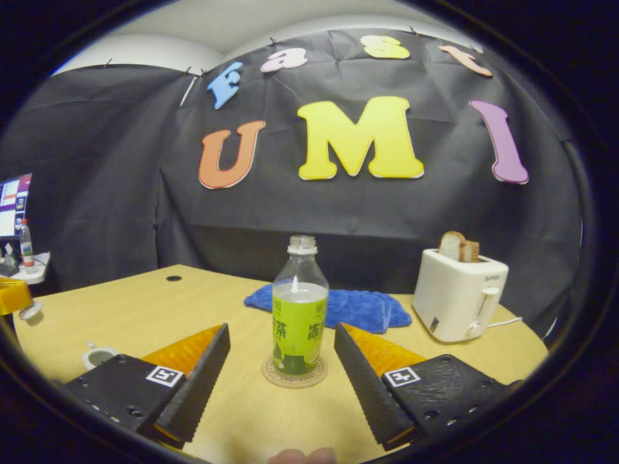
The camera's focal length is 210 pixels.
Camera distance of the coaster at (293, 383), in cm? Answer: About 17.6 cm.
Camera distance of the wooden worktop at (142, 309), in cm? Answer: That's 30.7 cm.
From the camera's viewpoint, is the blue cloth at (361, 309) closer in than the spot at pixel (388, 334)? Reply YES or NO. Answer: NO.
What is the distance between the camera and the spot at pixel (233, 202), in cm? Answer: Close to 62.8 cm.
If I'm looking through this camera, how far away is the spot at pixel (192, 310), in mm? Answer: Close to 348 mm.
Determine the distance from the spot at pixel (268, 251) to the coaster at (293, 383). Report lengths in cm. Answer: 44.9 cm
